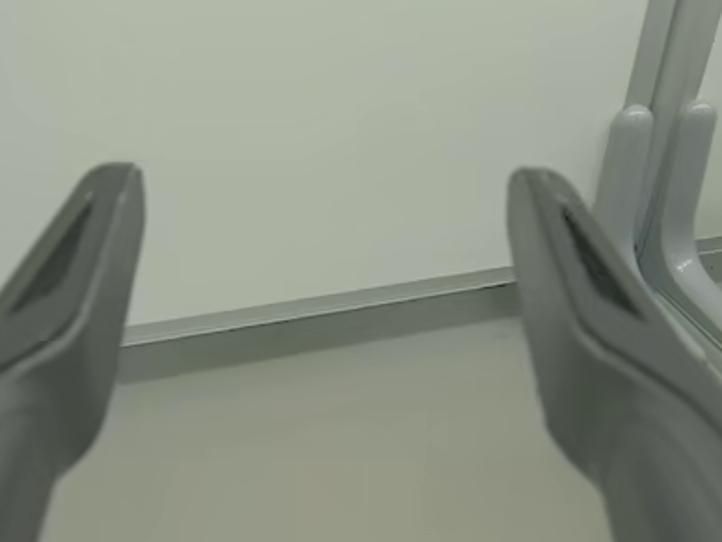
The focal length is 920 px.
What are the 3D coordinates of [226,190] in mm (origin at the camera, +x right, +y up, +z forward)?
(-100, 60, 682)

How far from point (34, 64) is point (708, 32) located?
538mm

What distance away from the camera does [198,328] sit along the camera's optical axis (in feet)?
2.463

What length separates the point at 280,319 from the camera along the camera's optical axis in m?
0.776

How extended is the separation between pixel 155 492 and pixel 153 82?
301 millimetres

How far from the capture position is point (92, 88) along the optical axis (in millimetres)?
596

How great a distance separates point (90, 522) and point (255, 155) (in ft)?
0.941

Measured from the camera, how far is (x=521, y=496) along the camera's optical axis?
727 mm

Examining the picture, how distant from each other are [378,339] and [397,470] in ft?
0.494

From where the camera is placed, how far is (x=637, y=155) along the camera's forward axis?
0.792m

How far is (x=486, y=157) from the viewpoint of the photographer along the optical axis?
754 mm

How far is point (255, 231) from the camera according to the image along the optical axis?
715 millimetres

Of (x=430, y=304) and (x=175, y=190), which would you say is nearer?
(x=175, y=190)

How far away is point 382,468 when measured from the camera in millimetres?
735

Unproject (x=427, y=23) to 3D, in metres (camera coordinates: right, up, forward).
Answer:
(0.049, 0.181, 0.660)

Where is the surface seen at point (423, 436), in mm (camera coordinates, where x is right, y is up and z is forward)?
(50, -132, 766)

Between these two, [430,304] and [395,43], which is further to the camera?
[430,304]

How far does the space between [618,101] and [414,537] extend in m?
0.385

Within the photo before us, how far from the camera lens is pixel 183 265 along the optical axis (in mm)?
707

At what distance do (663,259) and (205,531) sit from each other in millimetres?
469
